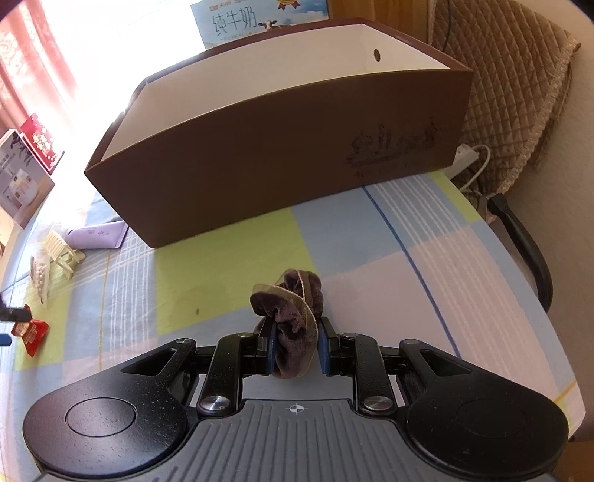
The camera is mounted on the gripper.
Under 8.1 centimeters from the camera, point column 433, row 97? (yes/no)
no

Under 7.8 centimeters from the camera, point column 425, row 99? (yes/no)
no

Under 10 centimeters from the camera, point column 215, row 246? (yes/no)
no

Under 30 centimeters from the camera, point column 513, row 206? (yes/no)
no

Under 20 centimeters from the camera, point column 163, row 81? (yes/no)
no

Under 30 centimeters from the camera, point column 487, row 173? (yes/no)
no

